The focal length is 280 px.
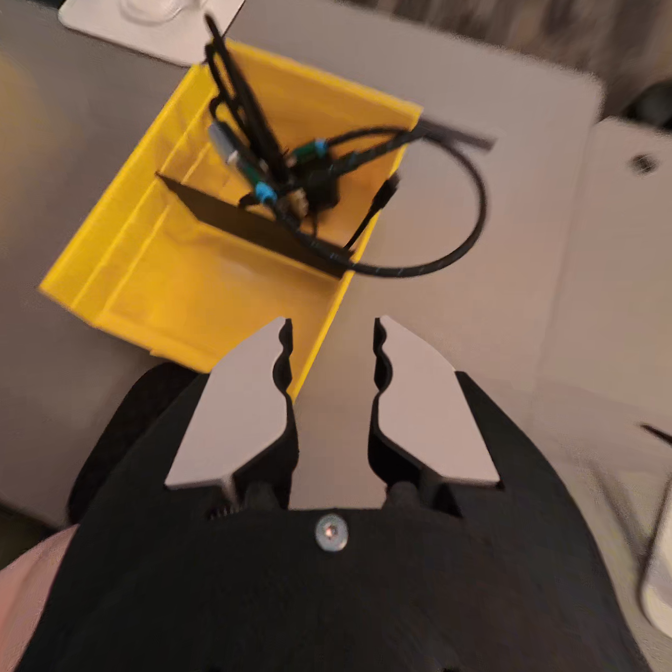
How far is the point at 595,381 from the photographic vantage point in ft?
1.071

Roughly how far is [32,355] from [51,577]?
0.218 m

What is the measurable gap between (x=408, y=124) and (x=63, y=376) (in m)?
0.433

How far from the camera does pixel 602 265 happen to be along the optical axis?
353mm

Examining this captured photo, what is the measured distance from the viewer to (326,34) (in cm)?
40.6

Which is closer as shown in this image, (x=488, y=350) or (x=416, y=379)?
(x=416, y=379)

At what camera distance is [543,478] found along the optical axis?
2.46 inches

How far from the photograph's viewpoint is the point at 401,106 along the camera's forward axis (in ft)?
0.835

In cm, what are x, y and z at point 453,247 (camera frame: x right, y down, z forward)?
(14.2, -10.7, 34.1)

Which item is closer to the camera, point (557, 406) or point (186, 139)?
point (186, 139)

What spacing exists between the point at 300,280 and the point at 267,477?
0.273 meters

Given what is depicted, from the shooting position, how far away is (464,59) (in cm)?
40.2

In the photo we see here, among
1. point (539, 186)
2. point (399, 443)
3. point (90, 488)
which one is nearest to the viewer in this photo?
point (399, 443)

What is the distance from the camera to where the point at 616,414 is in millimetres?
322

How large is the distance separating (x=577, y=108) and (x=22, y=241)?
0.732 meters

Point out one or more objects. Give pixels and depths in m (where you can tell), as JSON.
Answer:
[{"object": "black divider", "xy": [232, 222], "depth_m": 0.293}, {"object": "yellow bin", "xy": [152, 276], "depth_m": 0.298}, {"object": "small black box", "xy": [320, 189]}]

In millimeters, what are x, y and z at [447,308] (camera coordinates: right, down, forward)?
(128, -32, 324)

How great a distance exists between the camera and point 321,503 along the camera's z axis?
0.916ft
